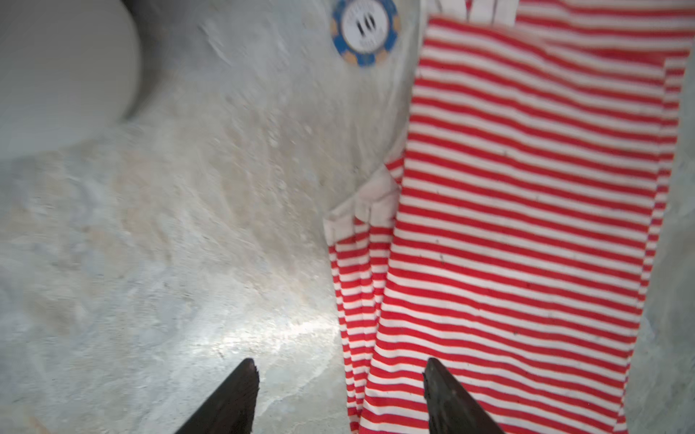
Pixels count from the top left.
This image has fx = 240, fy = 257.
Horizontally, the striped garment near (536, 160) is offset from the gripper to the right.
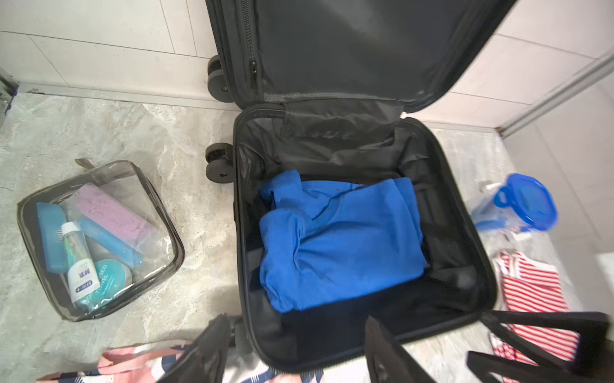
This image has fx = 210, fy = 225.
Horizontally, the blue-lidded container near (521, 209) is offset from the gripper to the right.
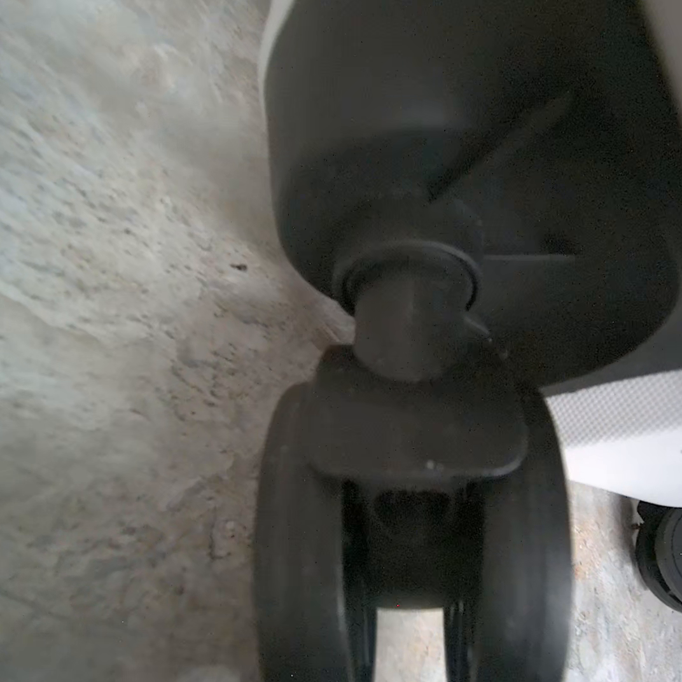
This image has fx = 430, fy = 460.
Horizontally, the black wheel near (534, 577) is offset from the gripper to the right.
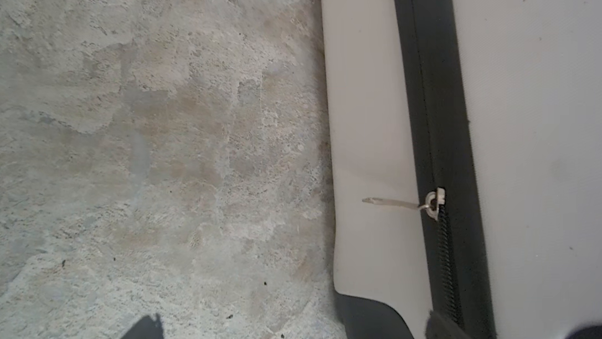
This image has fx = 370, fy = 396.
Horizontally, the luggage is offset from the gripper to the right.
